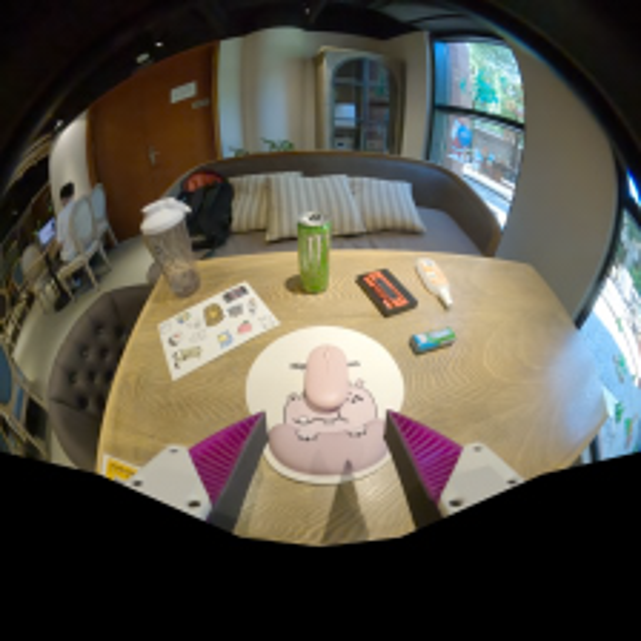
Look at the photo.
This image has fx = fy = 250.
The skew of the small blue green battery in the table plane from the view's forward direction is 76 deg.
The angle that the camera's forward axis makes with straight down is 42 deg.
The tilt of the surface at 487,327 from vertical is 90 deg.
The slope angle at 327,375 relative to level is 4 deg.
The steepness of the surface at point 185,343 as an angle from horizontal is 1 deg.
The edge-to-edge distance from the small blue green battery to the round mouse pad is 3.6 centimetres.
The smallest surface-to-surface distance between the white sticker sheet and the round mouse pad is 3.6 centimetres.
